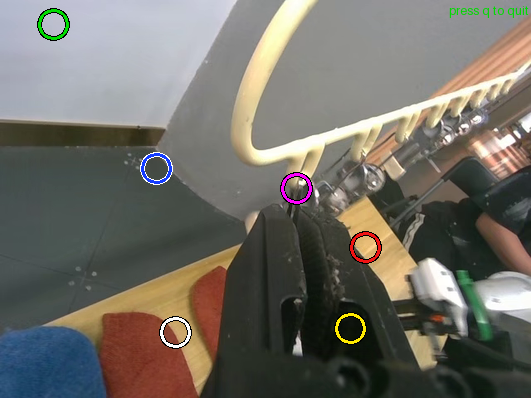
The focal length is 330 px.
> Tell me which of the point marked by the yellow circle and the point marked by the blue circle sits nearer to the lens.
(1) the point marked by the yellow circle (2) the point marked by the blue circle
1
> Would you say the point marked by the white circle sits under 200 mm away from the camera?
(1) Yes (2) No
2
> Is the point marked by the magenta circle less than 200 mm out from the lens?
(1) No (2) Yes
2
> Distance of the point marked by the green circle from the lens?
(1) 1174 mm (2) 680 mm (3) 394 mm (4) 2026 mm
2
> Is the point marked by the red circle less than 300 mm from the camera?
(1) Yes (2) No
2
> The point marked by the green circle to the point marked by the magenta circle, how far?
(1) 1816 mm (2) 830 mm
2
